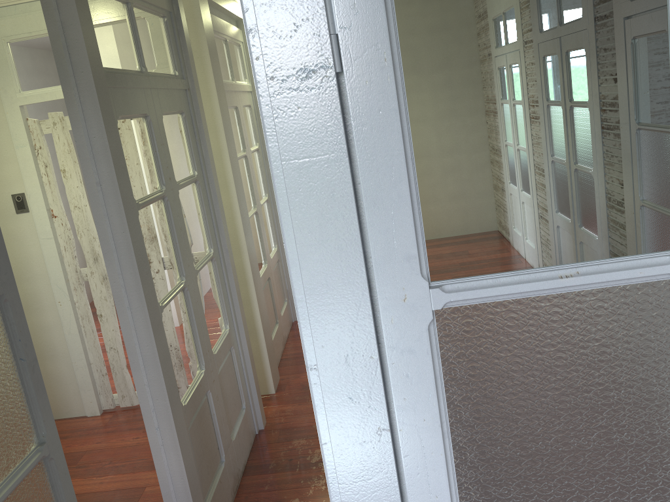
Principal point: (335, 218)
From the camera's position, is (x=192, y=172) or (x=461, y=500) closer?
(x=461, y=500)

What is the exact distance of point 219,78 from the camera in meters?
3.72

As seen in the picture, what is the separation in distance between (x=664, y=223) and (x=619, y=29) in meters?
0.28

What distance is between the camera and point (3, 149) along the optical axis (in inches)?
148

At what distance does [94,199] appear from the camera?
2.08 m

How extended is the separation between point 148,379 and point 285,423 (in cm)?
159

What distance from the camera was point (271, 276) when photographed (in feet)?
15.3

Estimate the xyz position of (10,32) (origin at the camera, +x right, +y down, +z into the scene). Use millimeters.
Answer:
(-2007, -1152, 3579)

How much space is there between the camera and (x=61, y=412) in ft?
13.6

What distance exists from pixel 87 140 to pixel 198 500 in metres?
1.51

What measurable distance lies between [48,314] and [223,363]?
5.24ft

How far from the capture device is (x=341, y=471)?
906 mm

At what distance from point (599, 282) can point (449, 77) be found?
1.21 ft

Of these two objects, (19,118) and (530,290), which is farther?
(19,118)

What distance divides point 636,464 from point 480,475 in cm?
24

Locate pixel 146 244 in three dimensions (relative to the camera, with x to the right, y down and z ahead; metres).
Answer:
(-1.26, 0.17, 3.87)

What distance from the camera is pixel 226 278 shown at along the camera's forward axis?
3.35m

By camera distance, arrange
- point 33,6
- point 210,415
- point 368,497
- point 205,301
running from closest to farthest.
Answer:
point 368,497, point 210,415, point 33,6, point 205,301

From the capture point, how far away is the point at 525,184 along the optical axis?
82cm

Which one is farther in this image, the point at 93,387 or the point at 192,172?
the point at 93,387

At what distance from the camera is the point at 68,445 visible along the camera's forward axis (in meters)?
3.76

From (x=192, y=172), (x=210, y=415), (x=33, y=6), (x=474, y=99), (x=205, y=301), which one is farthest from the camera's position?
(x=205, y=301)

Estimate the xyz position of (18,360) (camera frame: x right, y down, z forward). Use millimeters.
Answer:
(-775, 348, 1419)
